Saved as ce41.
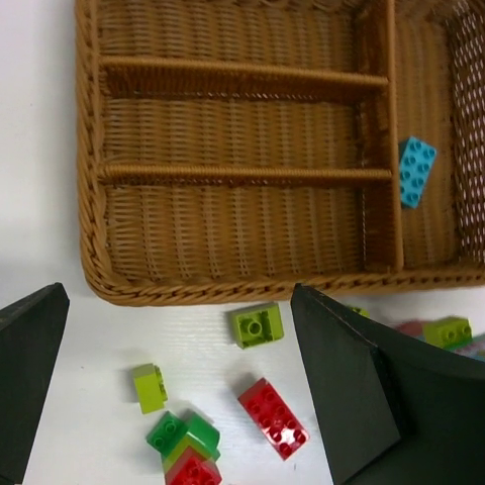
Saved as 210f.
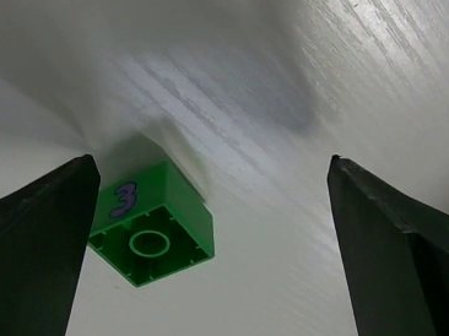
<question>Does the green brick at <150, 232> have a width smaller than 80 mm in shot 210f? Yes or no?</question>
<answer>yes</answer>
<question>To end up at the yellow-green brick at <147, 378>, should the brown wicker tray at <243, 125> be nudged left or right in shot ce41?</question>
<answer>left</answer>
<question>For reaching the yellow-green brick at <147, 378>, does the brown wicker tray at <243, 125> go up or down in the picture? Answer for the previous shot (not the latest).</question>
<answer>down</answer>
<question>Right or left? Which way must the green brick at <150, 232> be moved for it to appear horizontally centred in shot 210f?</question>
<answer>right</answer>
